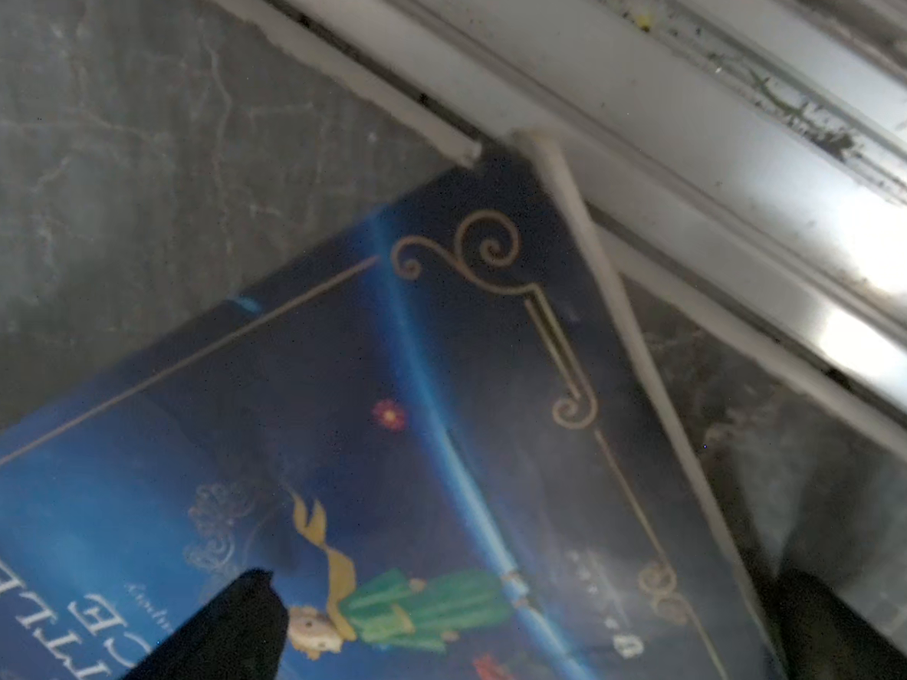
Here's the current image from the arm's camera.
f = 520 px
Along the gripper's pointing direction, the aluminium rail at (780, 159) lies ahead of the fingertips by 2.3 cm.
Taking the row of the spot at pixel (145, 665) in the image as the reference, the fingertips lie above it.
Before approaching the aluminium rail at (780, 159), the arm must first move 4.2 cm to the right and 6.9 cm up.
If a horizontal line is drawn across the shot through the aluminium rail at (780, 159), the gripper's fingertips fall below it.
